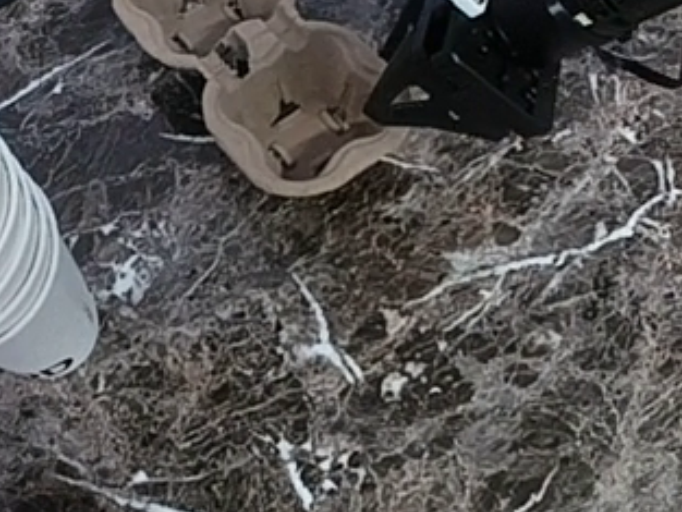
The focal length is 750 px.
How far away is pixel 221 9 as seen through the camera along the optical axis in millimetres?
487

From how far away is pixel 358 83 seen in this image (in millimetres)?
428

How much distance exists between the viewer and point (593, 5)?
0.884 ft

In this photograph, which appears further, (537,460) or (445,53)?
(537,460)

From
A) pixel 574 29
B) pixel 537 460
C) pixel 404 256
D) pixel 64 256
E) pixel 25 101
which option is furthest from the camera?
pixel 25 101

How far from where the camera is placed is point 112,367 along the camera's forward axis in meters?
0.40

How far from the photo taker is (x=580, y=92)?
1.533ft

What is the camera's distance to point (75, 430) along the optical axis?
38.4cm

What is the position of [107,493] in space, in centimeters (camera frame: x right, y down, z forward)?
(-12.4, 12.7, 37.3)

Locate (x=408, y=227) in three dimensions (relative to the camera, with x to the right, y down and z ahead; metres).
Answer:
(0.039, -0.016, 0.431)

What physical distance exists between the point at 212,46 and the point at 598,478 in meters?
0.35

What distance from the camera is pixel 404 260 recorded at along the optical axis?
1.390 ft

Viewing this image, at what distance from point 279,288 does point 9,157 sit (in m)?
0.18

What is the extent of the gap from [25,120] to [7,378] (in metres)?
0.17

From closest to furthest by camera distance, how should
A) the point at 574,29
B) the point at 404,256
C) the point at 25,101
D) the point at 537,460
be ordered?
the point at 574,29, the point at 537,460, the point at 404,256, the point at 25,101

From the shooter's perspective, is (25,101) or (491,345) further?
(25,101)

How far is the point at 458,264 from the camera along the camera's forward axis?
42.2 cm

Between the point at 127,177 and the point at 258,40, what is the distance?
0.11m

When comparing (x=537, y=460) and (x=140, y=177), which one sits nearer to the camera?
(x=537, y=460)

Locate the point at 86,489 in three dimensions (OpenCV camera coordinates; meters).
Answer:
(-0.136, 0.126, 0.373)

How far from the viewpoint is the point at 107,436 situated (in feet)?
1.26

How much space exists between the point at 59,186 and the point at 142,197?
0.06 meters

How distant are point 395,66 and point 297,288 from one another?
0.475 feet
